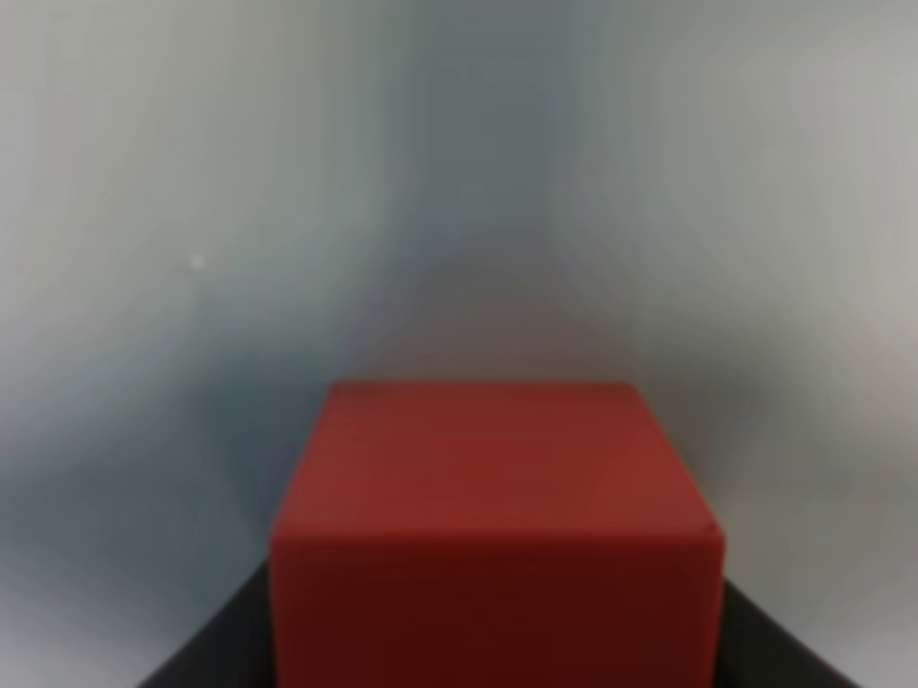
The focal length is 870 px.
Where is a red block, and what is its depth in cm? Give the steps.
Position in the image: (479, 536)
Edges: (273, 535), (722, 535)
Size in the image = 722 - 273 = 449 px
Physical size ~ 4.3 cm
Depth = focal length * physical size / size in the image = 870 * 4.3 / 449 = 8.3 cm
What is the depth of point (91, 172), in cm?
11.6
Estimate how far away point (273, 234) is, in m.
0.118
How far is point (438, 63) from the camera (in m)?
0.112
